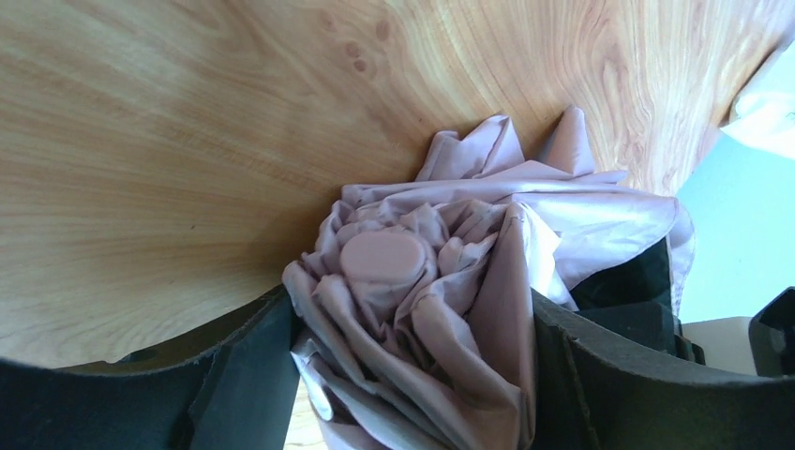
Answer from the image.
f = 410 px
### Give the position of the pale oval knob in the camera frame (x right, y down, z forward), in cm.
-0.6, 0.8, 11.3

